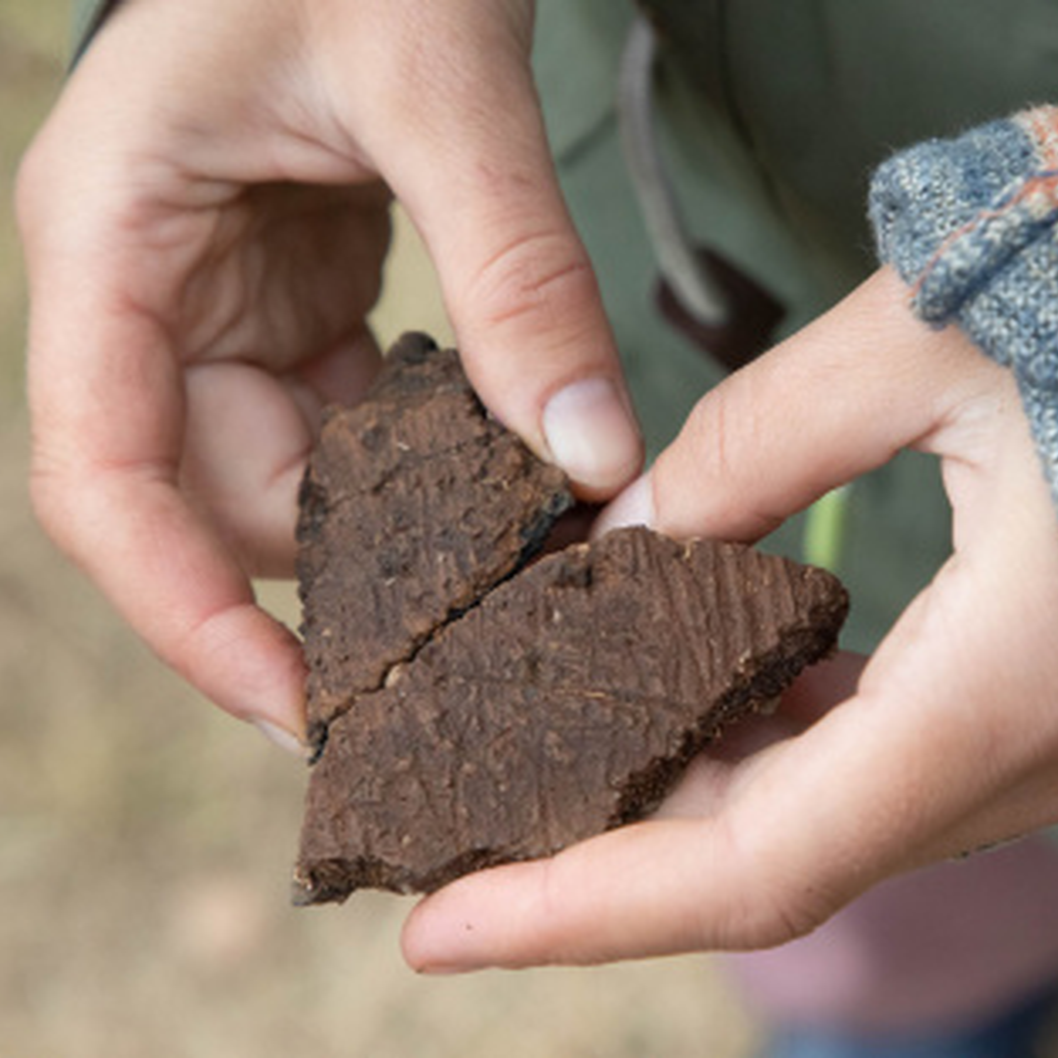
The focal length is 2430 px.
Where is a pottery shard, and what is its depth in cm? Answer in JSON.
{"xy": [505, 647], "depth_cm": 33.2}
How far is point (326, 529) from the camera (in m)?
0.35
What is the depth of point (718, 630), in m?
0.33
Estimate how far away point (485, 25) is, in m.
0.36
